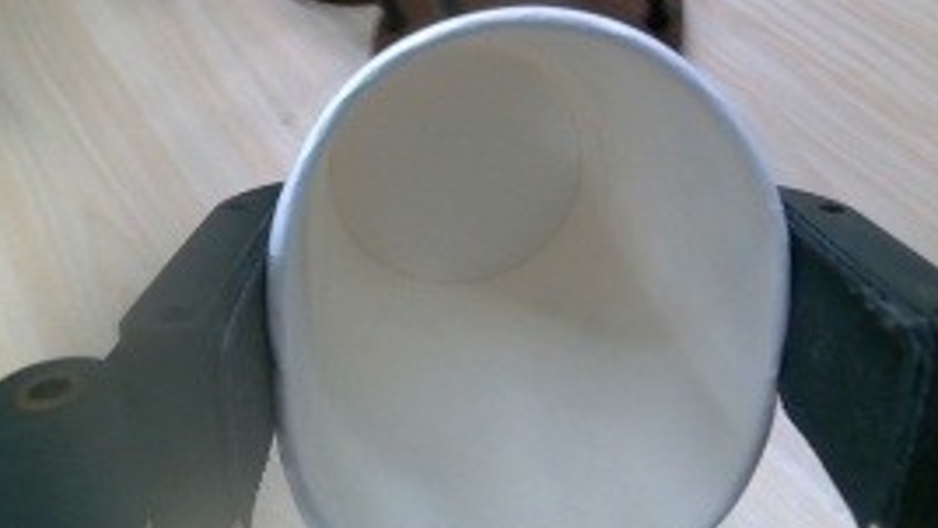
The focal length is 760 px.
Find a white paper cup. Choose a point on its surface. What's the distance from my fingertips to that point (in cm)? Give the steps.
Where the fingertips would meet: at (517, 232), depth ~ 11.2 cm
White paper cup: at (526, 250), depth ~ 15.9 cm
Forward = object depth - fingertip depth = 15.9 - 11.2 = 4.7 cm
Right of the fingertips ~ 0.6 cm
Down from the fingertips ~ 0.6 cm
Distance = sqrt(forward**2 + right**2 + down**2) = sqrt(4.7**2 + 0.6**2 + 0.6**2) = 4.8 cm
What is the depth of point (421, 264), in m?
0.158
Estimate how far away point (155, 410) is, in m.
0.067
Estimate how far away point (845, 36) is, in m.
0.241
